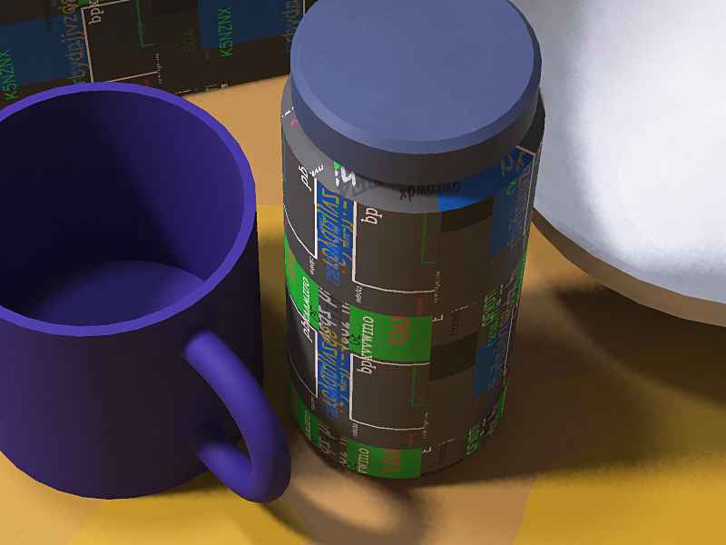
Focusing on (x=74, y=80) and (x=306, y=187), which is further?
(x=74, y=80)

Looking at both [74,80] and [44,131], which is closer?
[44,131]

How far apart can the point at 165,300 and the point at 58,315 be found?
0.104 ft

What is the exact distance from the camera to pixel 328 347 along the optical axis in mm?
492

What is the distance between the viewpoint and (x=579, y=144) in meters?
0.603

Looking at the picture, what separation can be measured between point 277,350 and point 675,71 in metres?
0.165

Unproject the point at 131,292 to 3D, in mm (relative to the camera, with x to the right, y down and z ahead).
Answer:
(-69, 6, 570)

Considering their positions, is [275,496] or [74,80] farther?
[74,80]

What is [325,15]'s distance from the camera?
444 millimetres

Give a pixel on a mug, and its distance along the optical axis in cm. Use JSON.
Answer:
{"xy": [121, 250], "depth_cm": 57.3}

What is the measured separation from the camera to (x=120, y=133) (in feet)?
1.740

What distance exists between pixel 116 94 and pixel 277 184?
0.095 m

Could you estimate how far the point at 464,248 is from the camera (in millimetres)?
451

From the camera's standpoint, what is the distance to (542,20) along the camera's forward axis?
1.965ft

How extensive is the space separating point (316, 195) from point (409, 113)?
3.4cm

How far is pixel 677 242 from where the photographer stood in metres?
0.585

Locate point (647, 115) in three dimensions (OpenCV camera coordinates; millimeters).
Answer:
(91, -50, 614)

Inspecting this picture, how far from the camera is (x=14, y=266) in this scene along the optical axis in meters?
0.554
